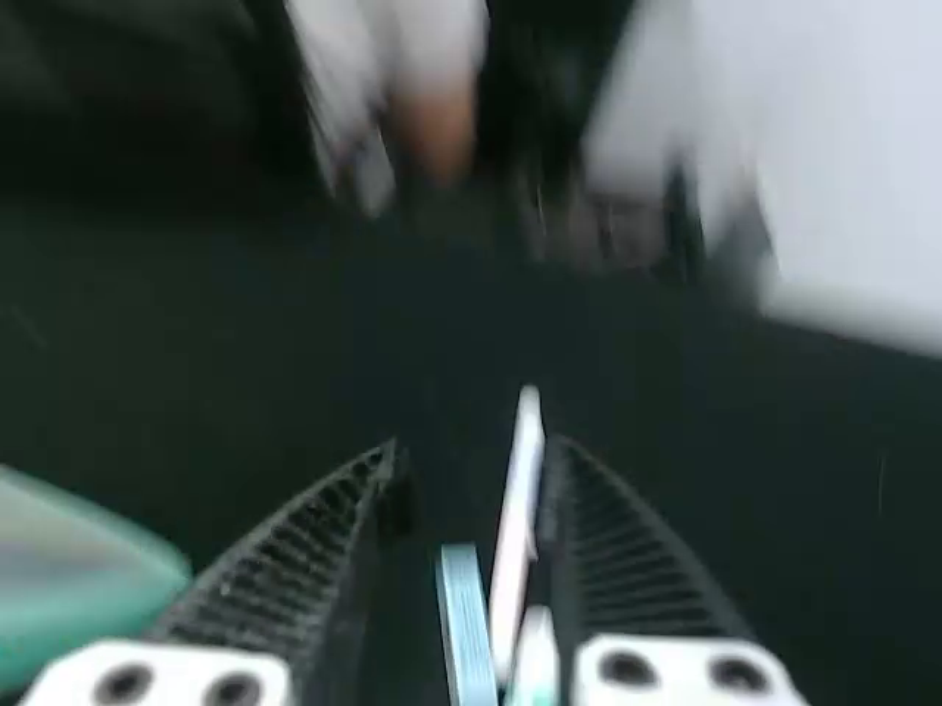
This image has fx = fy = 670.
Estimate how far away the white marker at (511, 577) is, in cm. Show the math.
Actual size ≈ 14.2 cm
Opposite edges: (496, 676), (539, 398)
Apparent size = √((539 − 496)² + (676 − 398)²) = 281 px
Depth = focal length × actual size / apparent size = 670 × 14.2 / 281 = 33.9 cm
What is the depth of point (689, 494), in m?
0.345
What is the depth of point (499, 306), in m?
0.411
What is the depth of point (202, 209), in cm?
43.1
